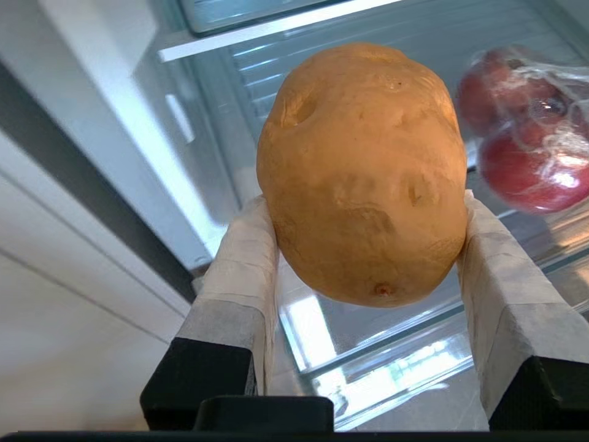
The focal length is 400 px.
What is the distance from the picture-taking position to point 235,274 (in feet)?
0.294

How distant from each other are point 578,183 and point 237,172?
25.1cm

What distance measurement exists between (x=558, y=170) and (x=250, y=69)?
283mm

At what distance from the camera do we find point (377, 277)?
99 millimetres

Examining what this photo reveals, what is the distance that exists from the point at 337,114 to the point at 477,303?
5.8 cm

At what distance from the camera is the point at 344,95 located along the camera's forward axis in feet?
0.321

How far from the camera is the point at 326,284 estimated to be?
108 millimetres

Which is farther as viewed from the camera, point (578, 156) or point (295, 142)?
point (578, 156)

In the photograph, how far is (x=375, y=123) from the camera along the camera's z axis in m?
0.094

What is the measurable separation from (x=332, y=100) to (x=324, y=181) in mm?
21

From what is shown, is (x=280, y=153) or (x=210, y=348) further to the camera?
(x=280, y=153)

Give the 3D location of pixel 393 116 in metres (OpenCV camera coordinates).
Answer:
(0.024, -0.026, 0.095)

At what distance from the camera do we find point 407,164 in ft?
0.302

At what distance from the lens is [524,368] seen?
0.067 meters

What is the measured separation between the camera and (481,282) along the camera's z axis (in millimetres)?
91

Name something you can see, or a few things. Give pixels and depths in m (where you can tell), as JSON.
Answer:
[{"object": "tan-brown potato", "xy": [362, 172], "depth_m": 0.092}, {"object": "open clear fridge drawer", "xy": [381, 344]}]

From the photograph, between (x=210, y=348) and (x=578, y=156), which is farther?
(x=578, y=156)

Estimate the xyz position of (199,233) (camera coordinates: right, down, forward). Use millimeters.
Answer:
(-80, 11, 347)
